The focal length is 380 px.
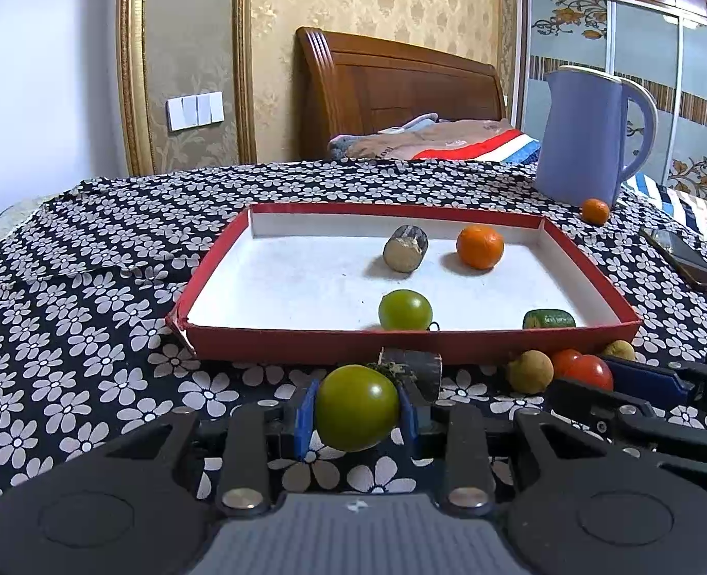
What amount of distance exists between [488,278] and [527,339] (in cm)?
11.7

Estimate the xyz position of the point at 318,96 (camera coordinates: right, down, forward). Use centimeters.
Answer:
(-11.8, -64.8, 119.5)

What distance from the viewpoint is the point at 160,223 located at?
1.465ft

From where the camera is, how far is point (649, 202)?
620 millimetres

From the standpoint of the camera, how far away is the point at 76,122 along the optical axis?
74.6 centimetres

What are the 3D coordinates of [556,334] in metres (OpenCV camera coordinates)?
(0.128, 0.029, 0.219)

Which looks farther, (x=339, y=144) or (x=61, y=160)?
(x=339, y=144)

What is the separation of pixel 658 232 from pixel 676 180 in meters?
3.229

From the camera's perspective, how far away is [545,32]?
2716 mm

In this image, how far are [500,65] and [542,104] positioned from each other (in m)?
0.908

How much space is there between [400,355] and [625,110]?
0.597m

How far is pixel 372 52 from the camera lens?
1357 millimetres

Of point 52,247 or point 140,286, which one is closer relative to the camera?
point 140,286

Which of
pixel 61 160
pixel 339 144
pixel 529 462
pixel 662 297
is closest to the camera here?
pixel 529 462

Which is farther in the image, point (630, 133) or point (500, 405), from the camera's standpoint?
point (630, 133)

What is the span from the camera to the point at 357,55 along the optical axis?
1299 mm

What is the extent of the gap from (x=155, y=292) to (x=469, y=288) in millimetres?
271

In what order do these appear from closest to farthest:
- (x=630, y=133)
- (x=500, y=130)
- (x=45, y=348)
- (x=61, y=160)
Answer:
(x=45, y=348), (x=61, y=160), (x=500, y=130), (x=630, y=133)

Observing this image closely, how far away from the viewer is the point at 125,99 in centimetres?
75.7

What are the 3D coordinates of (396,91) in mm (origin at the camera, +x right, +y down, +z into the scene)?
(182, -841, 1499)

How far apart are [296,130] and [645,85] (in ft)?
10.456

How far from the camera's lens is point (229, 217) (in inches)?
17.81

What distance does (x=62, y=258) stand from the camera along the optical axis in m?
0.363
